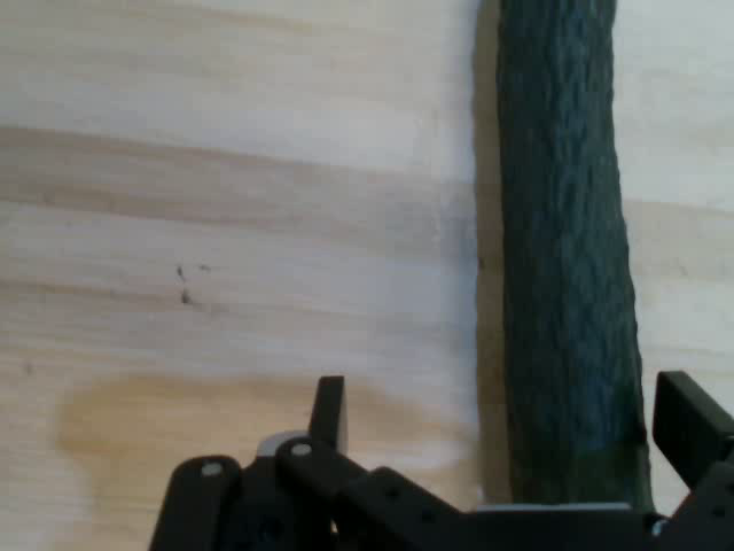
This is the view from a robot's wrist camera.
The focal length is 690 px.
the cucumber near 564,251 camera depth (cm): 18.8
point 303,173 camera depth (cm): 23.3
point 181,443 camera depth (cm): 21.3
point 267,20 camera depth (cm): 24.3
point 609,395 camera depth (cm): 18.0
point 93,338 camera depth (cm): 21.6
